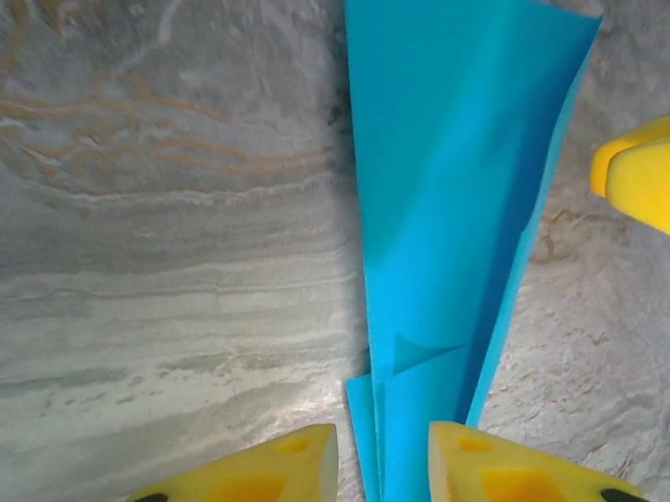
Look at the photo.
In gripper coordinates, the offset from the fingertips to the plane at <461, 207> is 2.2 cm right, 3.5 cm up and 5.2 cm forward.
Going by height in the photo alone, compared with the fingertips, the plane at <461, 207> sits higher.
